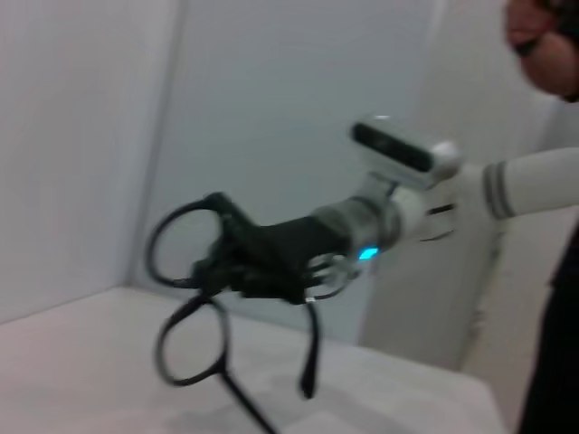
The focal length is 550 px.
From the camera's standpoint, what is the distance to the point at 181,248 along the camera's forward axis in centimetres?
88.9

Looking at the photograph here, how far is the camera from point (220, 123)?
864mm

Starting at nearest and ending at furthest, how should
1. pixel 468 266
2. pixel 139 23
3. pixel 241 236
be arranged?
pixel 241 236 → pixel 139 23 → pixel 468 266

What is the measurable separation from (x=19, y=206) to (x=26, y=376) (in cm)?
18.9

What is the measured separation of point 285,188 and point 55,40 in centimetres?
37.9

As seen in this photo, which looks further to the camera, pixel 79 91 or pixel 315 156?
pixel 315 156

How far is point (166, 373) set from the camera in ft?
1.941

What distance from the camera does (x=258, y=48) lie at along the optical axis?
2.782 feet

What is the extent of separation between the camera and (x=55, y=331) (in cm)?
65.8

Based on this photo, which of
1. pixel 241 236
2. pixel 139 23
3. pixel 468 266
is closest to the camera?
pixel 241 236

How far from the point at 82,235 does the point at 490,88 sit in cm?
159.9

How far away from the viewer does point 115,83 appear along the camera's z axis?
73.8 cm

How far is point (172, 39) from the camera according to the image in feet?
2.845

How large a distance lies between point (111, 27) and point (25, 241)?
0.289 metres

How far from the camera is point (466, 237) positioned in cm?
174.9

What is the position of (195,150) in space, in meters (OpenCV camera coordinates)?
(-0.139, -0.110, 0.875)

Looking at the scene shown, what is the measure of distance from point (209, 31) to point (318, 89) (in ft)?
0.643

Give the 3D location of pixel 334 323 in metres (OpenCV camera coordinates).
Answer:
(0.078, 0.160, 0.847)

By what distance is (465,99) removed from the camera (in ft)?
6.309

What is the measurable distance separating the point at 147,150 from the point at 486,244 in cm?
126.5

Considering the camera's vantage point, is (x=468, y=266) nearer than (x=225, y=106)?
No

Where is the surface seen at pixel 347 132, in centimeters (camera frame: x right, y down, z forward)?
(9.6, -13.1, 82.7)
